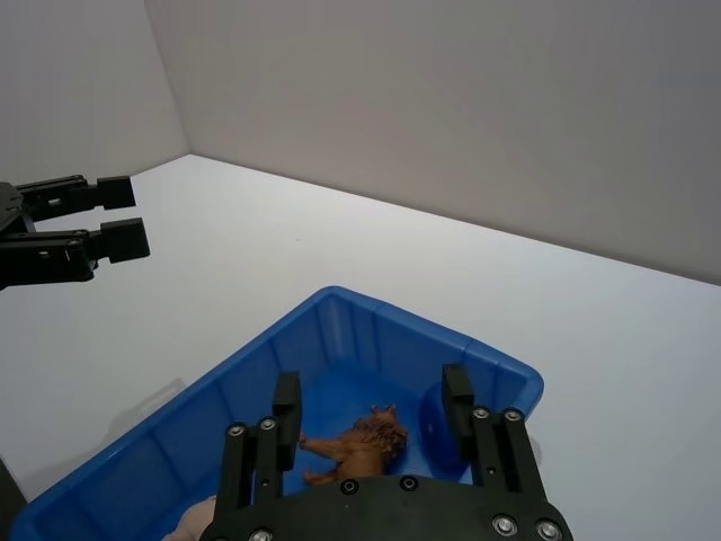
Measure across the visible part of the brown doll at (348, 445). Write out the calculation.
True span ≈ 6.1 cm
Endpoints: (311, 451), (407, 436)
Span in the image = √((407 - 311)² + (451 - 436)²) = 97 px
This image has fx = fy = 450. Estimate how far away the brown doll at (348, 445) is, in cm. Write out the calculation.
Depth = focal length · true span / span in the image = 450 · 6.1 / 97 = 28.3 cm
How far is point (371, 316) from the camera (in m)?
0.333
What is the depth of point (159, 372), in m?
0.403
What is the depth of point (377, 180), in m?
0.633
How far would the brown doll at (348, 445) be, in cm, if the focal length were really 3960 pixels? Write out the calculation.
Depth = focal length · true span / span in the image = 3960 · 6.1 / 97 = 249.0 cm
